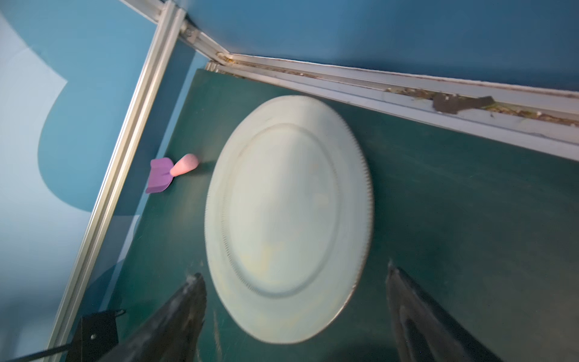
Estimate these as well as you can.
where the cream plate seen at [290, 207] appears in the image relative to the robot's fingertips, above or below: above
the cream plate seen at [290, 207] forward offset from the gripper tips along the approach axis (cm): 10.7
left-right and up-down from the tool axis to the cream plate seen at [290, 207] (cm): right: 0.1 and down: 4.2
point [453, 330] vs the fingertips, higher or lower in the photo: lower
